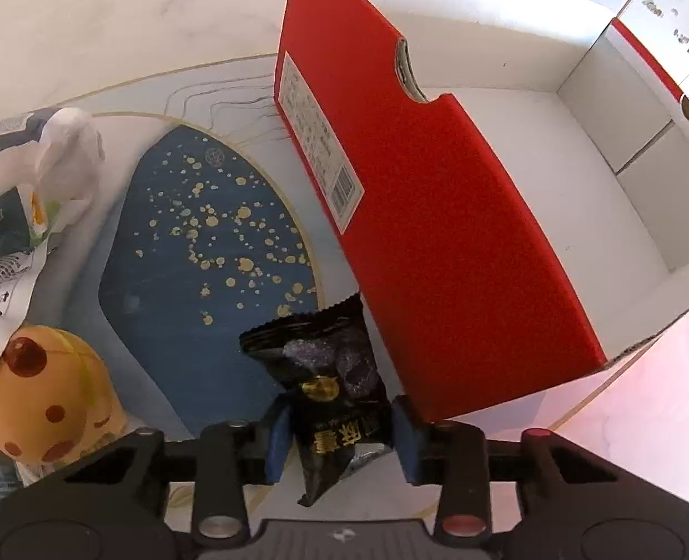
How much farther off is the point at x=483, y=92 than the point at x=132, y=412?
14.8cm
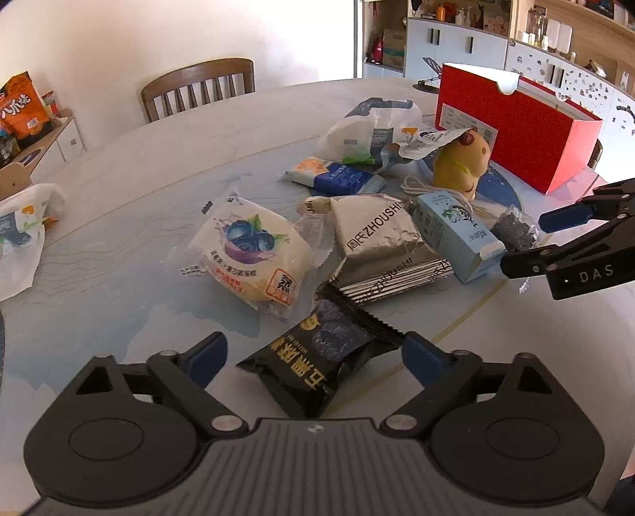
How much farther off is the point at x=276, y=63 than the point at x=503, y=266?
90.2cm
